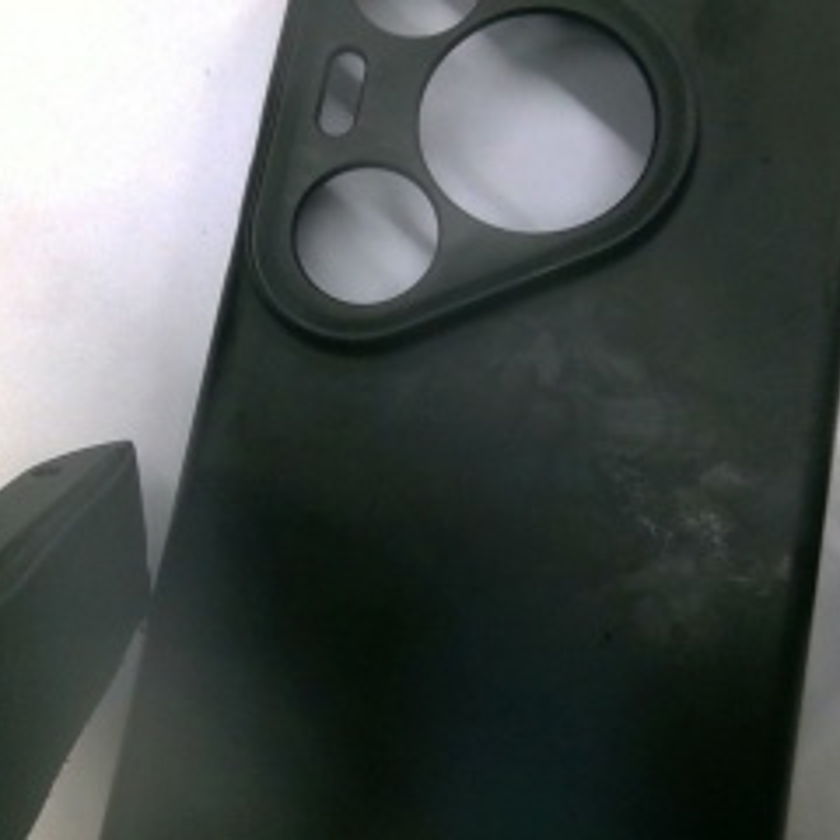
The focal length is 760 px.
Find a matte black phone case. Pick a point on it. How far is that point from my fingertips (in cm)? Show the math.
Where the fingertips would meet: at (492, 477), depth ≈ 11.2 cm
Matte black phone case: at (533, 526), depth ≈ 8.4 cm
Forward = object depth - fingertip depth = 8.4 - 11.2 = -2.8 cm
Right of the fingertips ≈ 0.2 cm
Down from the fingertips ≈ 0.3 cm
Distance = √(forward² + right² + down²) = √((-2.8)² + 0.2² + 0.3²) = 2.8 cm
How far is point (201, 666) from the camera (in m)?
0.082
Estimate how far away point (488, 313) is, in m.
0.093
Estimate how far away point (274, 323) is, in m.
0.093
